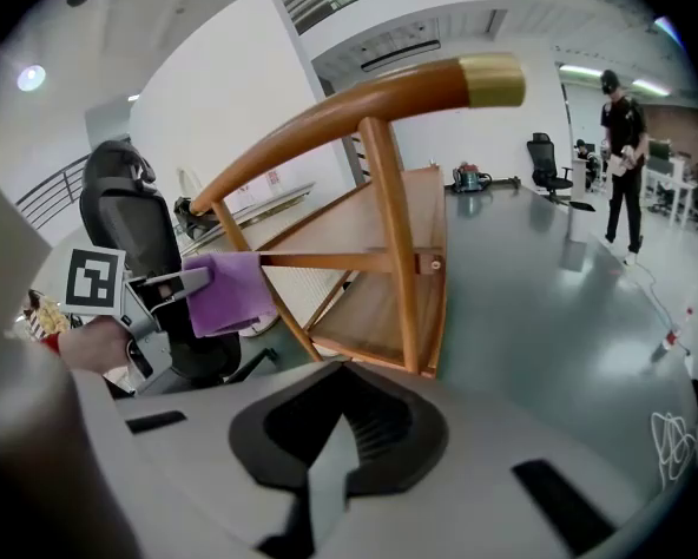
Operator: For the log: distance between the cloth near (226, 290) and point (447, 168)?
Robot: I get 3.489 m.
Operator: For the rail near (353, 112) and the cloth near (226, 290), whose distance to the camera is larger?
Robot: the cloth
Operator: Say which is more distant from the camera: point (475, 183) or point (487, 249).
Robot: Looks like point (475, 183).
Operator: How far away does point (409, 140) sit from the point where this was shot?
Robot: The depth is 2.498 m.
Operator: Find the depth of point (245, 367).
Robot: That's 0.742 m.
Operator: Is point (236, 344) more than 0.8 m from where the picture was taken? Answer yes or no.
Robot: no
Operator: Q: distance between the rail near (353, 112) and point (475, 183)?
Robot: Around 3.161 m, point to point.
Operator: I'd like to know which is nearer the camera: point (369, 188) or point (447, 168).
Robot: Point (369, 188), I think.
